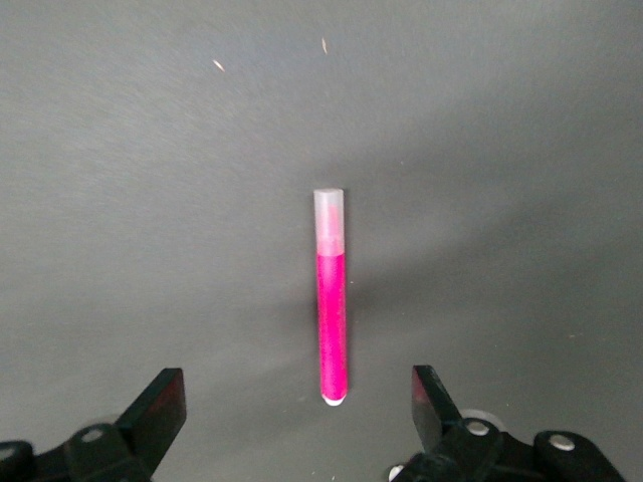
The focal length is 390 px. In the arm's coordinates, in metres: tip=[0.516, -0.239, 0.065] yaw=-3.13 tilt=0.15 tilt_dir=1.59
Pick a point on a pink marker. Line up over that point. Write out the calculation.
Pink marker: pixel (332, 321)
Spot straight below the gripper: (307, 317)
Error right in the picture ≈ 0.015 m
Error up in the picture ≈ 0.003 m
Picture right, in the arm's axes = (cos(yaw), sin(yaw)) = (cos(-3.13), sin(-3.13)) = (-1.000, -0.012)
Picture up, in the arm's axes = (-sin(yaw), cos(yaw)) = (0.012, -1.000)
Move = error right × picture right + error up × picture up = 0.015 × (-1.000, -0.012) + 0.003 × (0.012, -1.000) = (-0.015, -0.003) m
Target = tip + move = (0.516, -0.239) + (-0.015, -0.003) = (0.501, -0.242) m
Distance to move = √((-0.015)² + (-0.003)²) = 0.015 m
Lined up before moving (within 0.02 m)? 0.015 < 0.02, so yes
